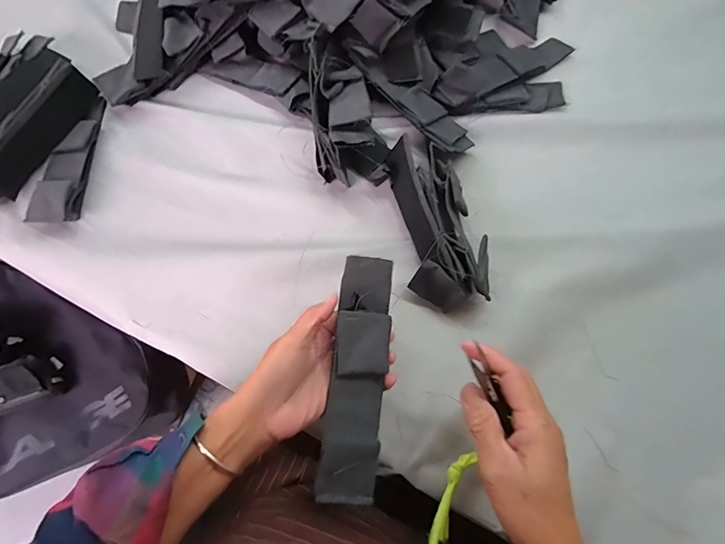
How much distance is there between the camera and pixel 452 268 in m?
0.394

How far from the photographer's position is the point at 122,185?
1.618 feet

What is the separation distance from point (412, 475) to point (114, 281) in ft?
1.199

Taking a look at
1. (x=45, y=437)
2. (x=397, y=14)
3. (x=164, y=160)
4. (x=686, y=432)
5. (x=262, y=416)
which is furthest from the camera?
(x=45, y=437)

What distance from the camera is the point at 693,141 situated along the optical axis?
497 mm

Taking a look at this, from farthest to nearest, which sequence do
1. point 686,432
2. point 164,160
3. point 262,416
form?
point 164,160 > point 686,432 > point 262,416

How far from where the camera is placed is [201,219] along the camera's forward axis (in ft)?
1.557

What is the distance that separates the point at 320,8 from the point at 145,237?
33.6 centimetres

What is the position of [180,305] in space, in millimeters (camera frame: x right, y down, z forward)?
(-193, 36, 435)

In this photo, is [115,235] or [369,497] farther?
[115,235]

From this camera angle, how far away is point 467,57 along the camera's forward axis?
1.765 ft

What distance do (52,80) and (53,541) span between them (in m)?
0.496

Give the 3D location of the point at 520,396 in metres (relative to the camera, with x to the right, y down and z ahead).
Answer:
(0.109, 0.086, 0.283)

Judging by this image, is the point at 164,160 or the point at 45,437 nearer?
the point at 164,160

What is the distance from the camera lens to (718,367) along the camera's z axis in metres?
0.390

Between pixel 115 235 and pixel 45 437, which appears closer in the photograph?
pixel 115 235

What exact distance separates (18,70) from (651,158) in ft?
2.573

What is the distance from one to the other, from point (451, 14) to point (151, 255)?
475 millimetres

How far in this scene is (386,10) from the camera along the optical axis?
1.487ft

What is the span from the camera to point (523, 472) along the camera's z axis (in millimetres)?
257

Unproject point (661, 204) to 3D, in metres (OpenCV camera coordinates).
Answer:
(0.334, -0.076, 0.457)

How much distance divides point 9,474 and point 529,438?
0.930 m

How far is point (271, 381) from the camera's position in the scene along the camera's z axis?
0.319 metres
